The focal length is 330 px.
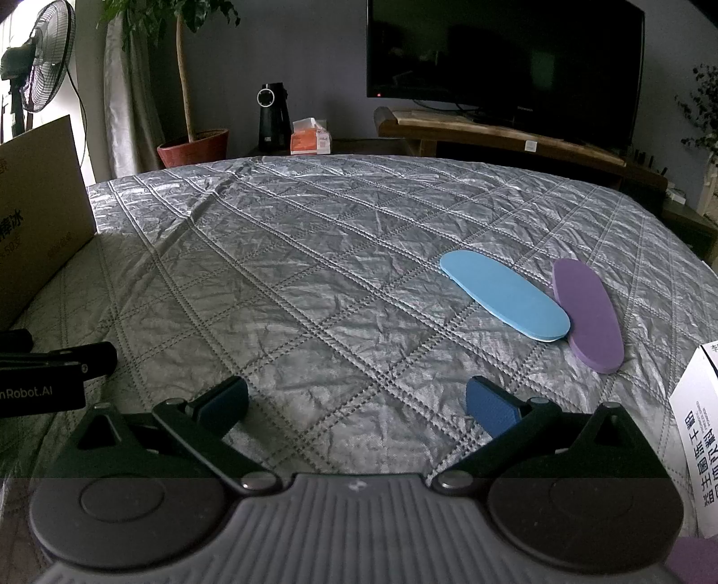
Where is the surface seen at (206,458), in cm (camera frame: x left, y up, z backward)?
(3.4, -3.5, -6.6)

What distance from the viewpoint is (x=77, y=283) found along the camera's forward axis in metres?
0.234

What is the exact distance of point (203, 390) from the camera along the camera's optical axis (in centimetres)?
15.5

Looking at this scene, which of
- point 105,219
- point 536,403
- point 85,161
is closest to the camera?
point 536,403

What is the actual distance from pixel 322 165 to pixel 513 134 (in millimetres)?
720

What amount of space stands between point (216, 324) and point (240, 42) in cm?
137.4

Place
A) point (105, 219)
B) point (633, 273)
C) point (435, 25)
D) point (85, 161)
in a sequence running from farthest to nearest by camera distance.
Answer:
point (85, 161) → point (435, 25) → point (105, 219) → point (633, 273)

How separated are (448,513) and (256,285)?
202 mm

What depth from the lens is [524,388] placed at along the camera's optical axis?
0.154 metres

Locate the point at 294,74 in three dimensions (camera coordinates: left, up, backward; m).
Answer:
(0.243, 0.918, -1.080)

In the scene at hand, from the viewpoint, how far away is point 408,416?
14.5 centimetres

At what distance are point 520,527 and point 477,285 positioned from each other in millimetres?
191

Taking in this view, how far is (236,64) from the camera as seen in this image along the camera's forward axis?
1031 millimetres

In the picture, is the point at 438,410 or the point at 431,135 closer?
the point at 438,410

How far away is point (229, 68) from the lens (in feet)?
3.407

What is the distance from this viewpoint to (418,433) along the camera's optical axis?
13.8 centimetres

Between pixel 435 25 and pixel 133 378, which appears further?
pixel 435 25

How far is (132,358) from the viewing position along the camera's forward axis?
169 mm

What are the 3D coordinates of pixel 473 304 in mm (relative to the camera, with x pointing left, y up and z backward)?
(-76, 2, -209)

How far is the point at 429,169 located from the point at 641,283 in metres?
0.308

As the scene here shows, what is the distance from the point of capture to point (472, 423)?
14.1 cm

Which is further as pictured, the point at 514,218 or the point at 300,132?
the point at 300,132

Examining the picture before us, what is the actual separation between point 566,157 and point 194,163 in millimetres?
1185
